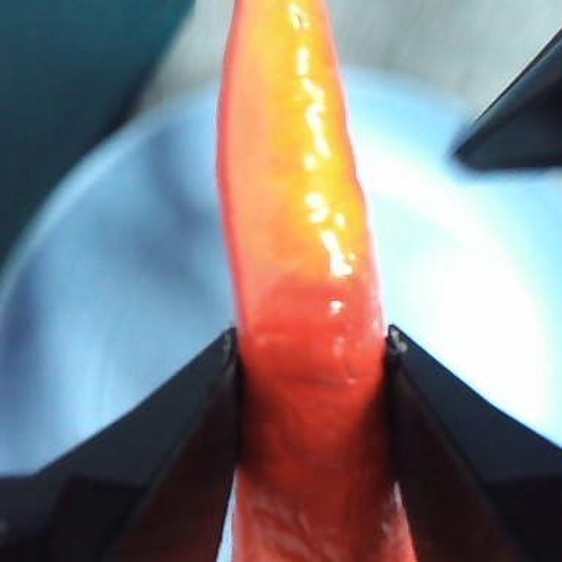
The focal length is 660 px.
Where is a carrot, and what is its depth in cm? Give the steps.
Location: (318, 497)
Edge pixels: (228, 252), (372, 245)
Span in the image = sqrt((372 - 228)^2 + (252 - 245)^2) = 144 px
Real span ≈ 2.5 cm
Depth = focal length * real span / span in the image = 660 * 2.5 / 144 = 11.5 cm
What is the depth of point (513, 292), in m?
0.274
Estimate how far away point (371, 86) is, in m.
0.272
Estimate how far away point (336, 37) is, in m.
0.301
